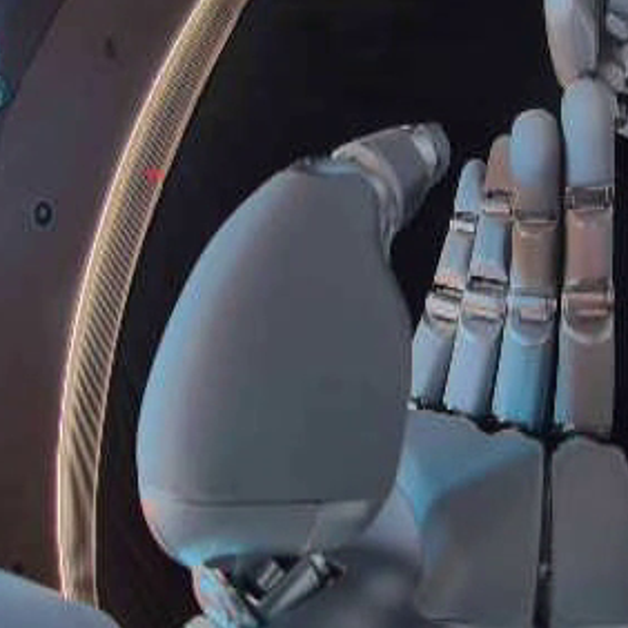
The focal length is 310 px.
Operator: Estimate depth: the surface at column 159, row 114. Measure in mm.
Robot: Approximately 1201 mm.
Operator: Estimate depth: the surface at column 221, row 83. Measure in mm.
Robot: Approximately 1256 mm.
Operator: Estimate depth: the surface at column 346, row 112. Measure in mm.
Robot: Approximately 869 mm.
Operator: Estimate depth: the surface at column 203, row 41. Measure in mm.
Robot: Approximately 1280 mm.
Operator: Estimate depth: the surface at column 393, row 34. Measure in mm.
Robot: Approximately 822 mm.
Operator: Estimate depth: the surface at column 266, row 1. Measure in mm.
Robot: Approximately 1262 mm.
